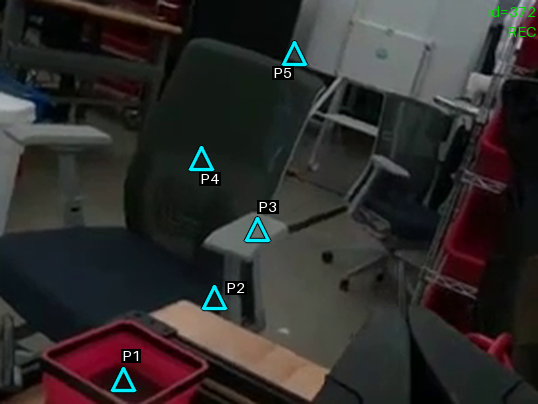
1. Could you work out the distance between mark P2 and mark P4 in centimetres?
39 cm
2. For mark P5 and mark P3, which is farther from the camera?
mark P5
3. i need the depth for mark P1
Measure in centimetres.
60 cm
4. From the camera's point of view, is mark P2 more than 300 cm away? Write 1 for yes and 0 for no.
0
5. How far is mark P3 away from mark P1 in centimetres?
67 cm
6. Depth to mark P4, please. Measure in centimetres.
160 cm
